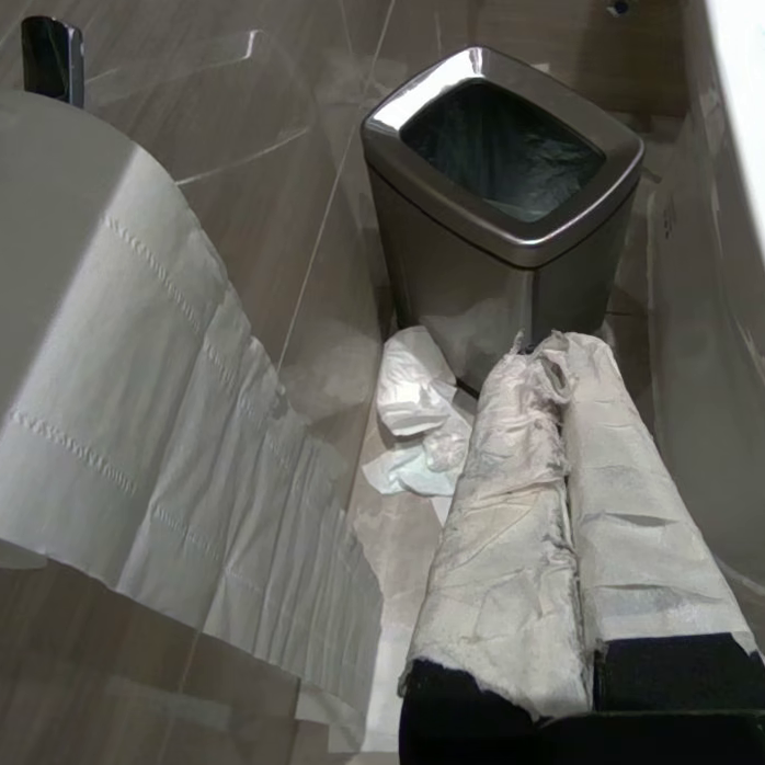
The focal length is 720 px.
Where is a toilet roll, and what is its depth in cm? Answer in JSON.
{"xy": [35, 398], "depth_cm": 15.4}
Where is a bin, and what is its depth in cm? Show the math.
Location: (503, 162)
Edges: (386, 260), (638, 138)
Size in pixels = sqrt((638 - 386)^2 + (260 - 138)^2) = 280 px
Physical size: about 27.1 cm
Depth = focal length * physical size / size in pixels = 720 * 27.1 / 280 = 69.7 cm
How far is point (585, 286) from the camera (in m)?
0.694
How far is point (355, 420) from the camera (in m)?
0.777
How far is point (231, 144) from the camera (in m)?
0.429
